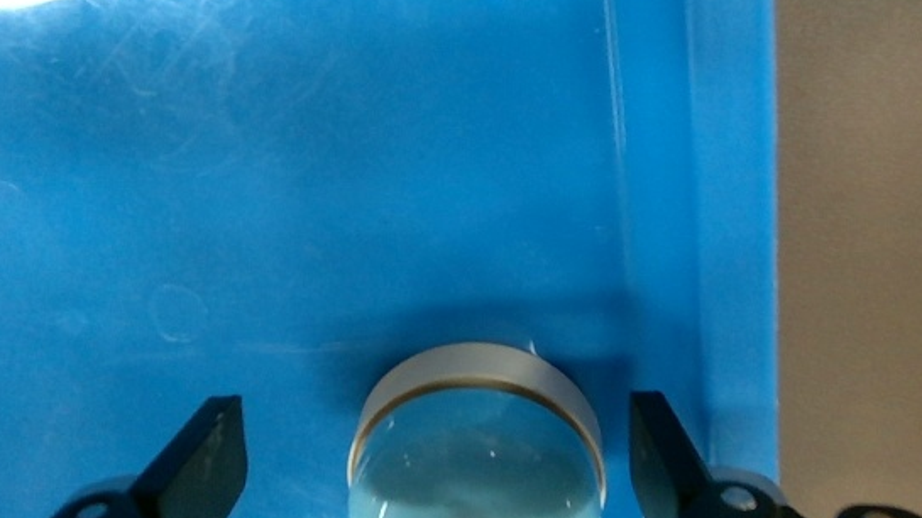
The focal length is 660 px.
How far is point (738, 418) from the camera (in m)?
0.13
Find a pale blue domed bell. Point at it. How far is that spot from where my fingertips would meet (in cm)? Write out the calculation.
Where the fingertips would meet: at (436, 405), depth ≈ 16.4 cm
Pale blue domed bell: at (476, 459), depth ≈ 13.7 cm
Forward = object depth - fingertip depth = 13.7 - 16.4 = -2.7 cm
Right of the fingertips ≈ 1.0 cm
Down from the fingertips ≈ 0.2 cm
Distance = √(forward² + right² + down²) = √((-2.7)² + 1.0² + 0.2²) = 2.9 cm
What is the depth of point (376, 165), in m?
0.15
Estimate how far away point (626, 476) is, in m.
0.17
